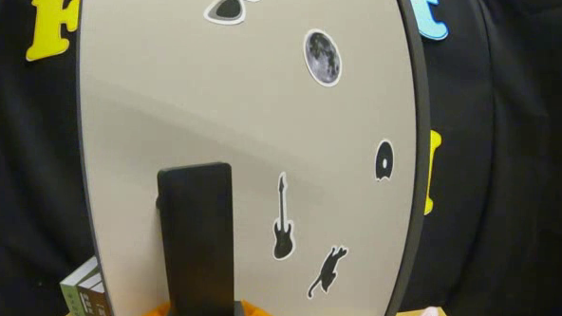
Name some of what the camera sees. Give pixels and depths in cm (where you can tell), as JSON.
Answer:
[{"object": "book", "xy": [88, 301], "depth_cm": 47.7}, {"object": "black door handle", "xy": [196, 268]}]

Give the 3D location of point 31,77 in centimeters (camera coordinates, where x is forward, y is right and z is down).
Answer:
(74.8, -79.0, -33.0)

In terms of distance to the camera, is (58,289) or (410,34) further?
(58,289)

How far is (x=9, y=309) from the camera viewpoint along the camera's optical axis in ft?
2.246

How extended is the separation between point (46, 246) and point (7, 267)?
0.711 ft

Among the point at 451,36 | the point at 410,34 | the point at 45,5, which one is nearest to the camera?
the point at 410,34

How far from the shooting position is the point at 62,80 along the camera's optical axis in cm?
77.0

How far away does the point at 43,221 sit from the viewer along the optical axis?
2.493ft

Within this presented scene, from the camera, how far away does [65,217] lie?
0.774 meters

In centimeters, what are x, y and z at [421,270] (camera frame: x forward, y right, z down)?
(108.2, 59.2, 49.0)

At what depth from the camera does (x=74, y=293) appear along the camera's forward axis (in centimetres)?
47.7

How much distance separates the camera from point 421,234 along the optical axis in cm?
105.5

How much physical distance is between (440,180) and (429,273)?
43.5cm

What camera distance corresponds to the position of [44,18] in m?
0.745

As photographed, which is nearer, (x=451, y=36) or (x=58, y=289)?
(x=58, y=289)

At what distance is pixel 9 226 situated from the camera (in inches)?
28.40

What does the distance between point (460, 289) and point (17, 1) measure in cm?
228.2

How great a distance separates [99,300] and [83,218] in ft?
1.355
